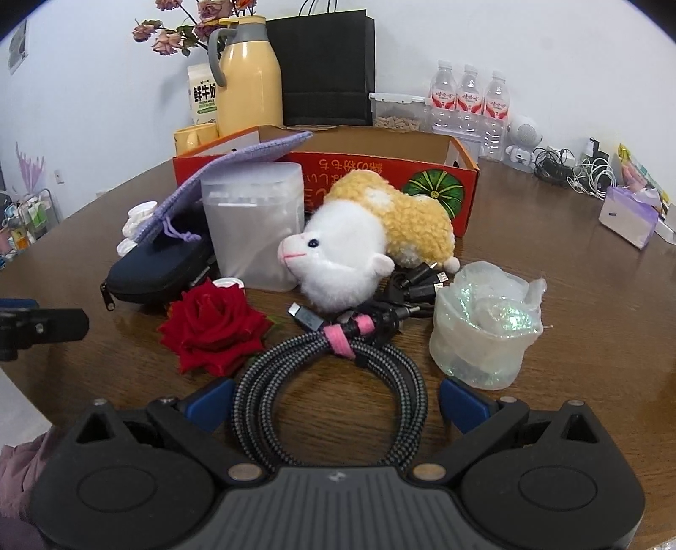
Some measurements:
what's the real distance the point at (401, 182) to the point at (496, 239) roughly 4.6 inches
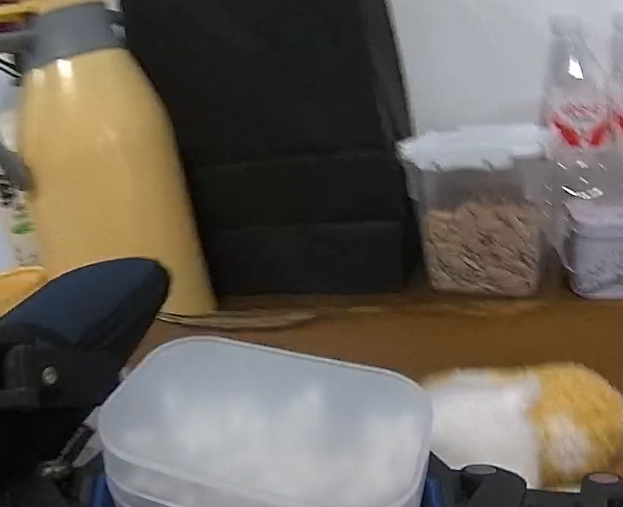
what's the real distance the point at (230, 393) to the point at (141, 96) roughly 15.0 inches
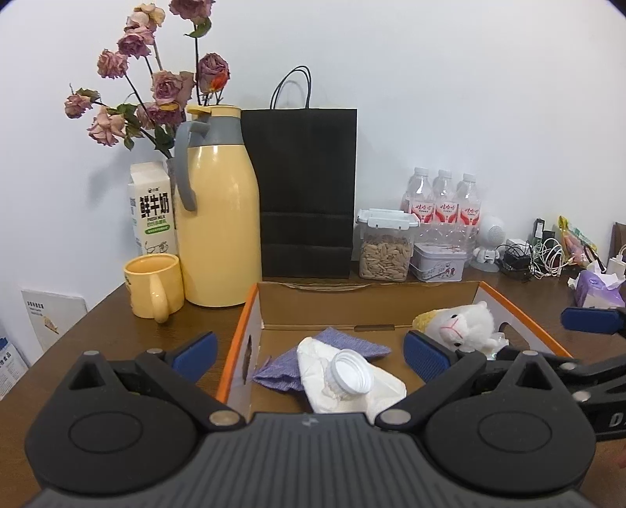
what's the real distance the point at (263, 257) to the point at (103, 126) roughly 15.5 inches
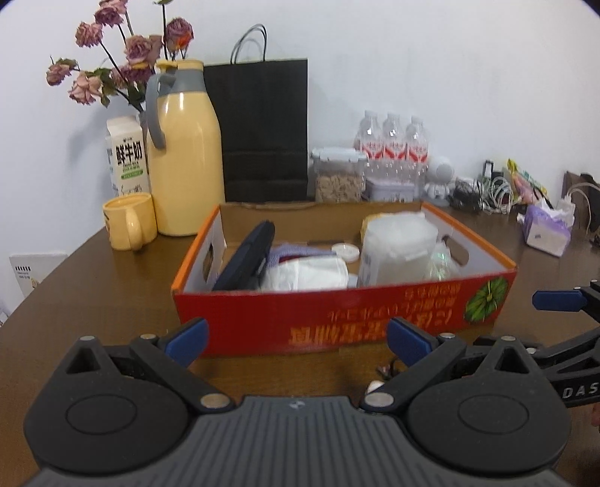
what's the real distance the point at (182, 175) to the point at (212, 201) roughly 2.9 inches
